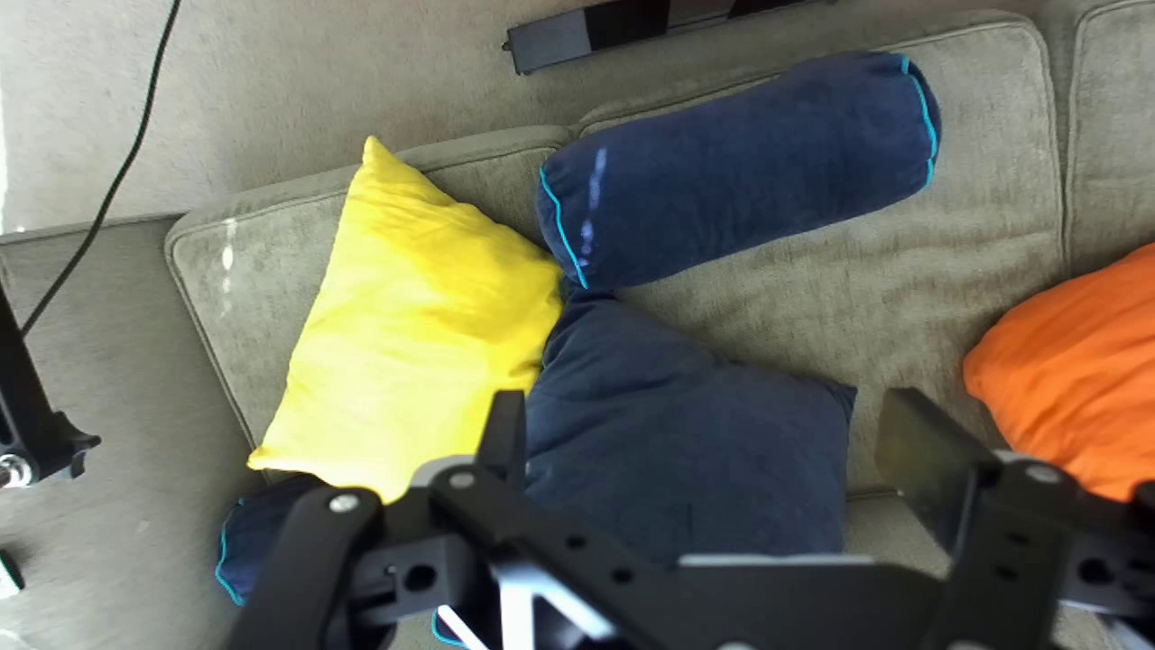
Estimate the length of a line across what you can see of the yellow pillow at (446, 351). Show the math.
Real size ≈ 28.5 cm
Endpoints: (314, 303), (531, 383)
Size in pixels = √((531 − 314)² + (383 − 303)²) = 231 px
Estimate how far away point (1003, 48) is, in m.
0.757
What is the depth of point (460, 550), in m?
0.109
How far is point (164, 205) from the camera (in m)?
1.364
